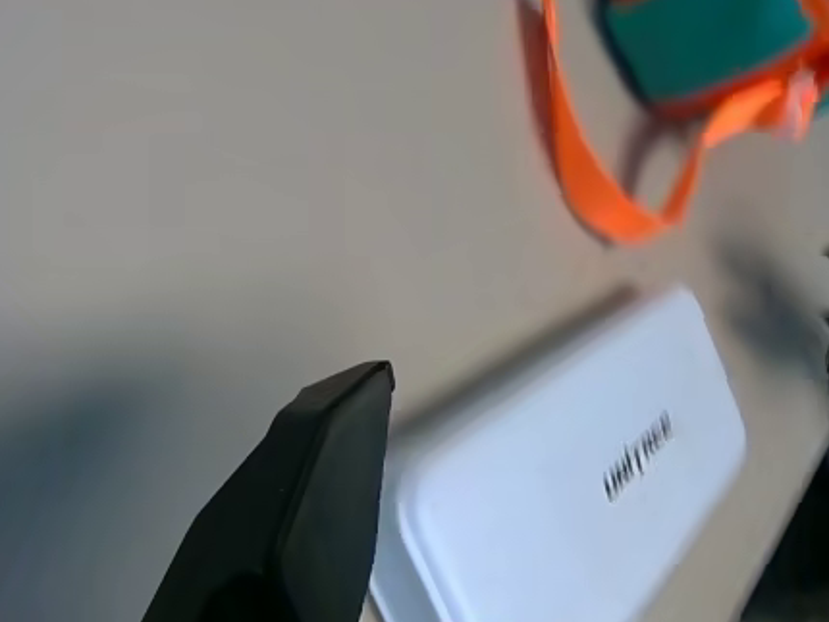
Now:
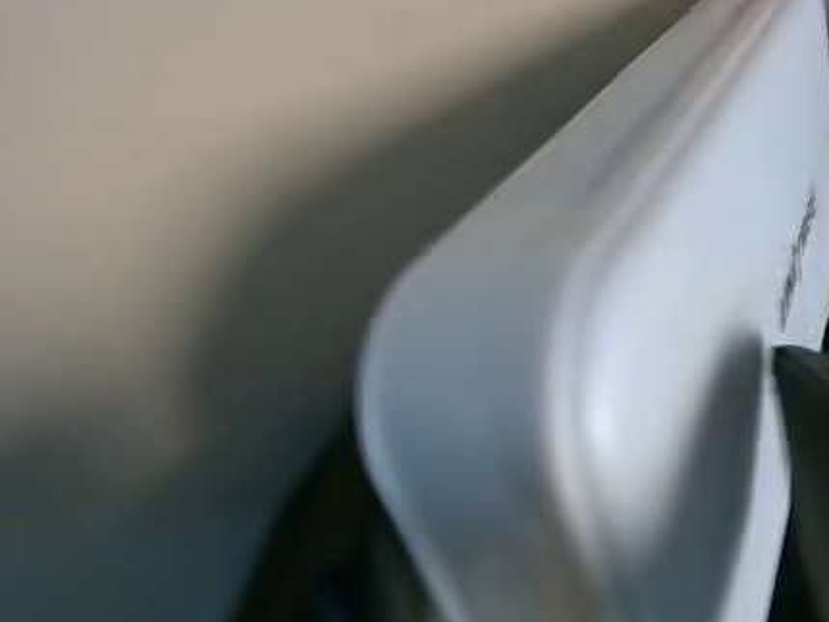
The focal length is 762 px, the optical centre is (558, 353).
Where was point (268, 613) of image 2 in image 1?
on the gripper
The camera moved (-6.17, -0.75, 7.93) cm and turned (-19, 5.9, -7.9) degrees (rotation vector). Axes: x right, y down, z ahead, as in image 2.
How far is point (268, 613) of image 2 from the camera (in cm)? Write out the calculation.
Same point in image 1: it moves with the camera, so can't triangulate
Depth by eye: about 7.8 cm
